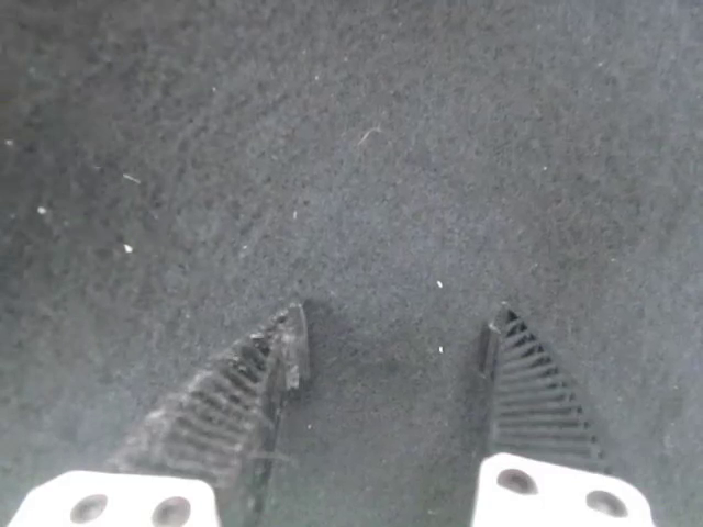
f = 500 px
What is the depth value of point column 453, row 466?
a. 10.0 inches
b. 3.1 inches
c. 5.6 inches
d. 17.8 inches
c.
What is the distance between point column 34, row 333 and point column 453, row 466, measured point to point?
a. 4.4 inches
b. 9.3 inches
a.
I want the one farther from the camera, point column 531, row 504 or point column 480, row 137.
a. point column 480, row 137
b. point column 531, row 504
a.
Distance of point column 116, row 433 from the lens?
a. 8.2 inches
b. 4.6 inches
b.
Camera-to-point column 68, row 222 range?
a. 0.4 inches
b. 0.9 inches
c. 4.3 inches
d. 2.0 inches
c.
Distance from camera to point column 34, row 333: does it exceed 2 inches?
a. Yes
b. No
a.
At what distance from the camera does point column 244, row 51 appear?
a. 6.8 inches
b. 4.5 inches
b.
